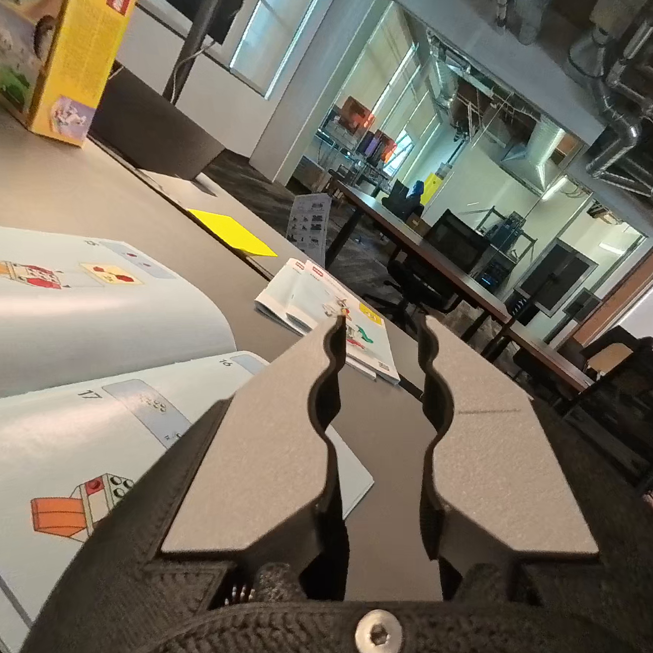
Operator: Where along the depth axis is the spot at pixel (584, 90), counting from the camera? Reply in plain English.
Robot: Somewhere near 4.029 meters.
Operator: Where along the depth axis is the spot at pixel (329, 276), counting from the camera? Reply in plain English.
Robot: Somewhere near 0.524 meters.
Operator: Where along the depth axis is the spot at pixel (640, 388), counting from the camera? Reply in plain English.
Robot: Somewhere near 1.514 meters.
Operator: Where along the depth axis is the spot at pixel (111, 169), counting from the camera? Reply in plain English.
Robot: Somewhere near 0.437 meters.
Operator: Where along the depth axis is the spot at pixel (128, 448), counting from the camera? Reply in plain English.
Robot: Somewhere near 0.168 meters.
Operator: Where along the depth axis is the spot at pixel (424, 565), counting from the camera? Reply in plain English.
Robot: Somewhere near 0.205 meters.
